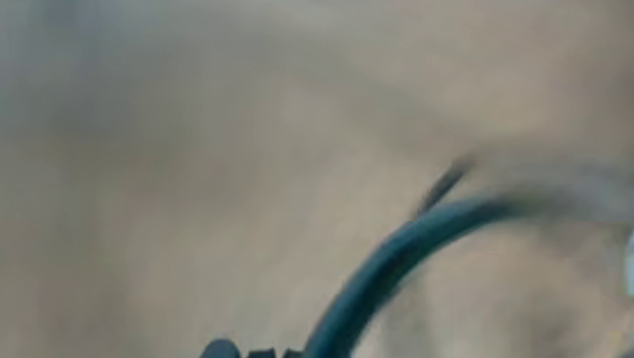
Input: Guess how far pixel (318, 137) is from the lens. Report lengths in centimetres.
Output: 34.0
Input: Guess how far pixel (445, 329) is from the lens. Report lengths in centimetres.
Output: 32.0
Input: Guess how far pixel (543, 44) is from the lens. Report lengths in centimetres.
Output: 37.6
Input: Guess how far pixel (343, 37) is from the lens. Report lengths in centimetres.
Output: 35.9
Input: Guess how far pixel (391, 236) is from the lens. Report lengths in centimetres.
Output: 32.8
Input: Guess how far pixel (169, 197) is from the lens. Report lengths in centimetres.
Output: 32.0
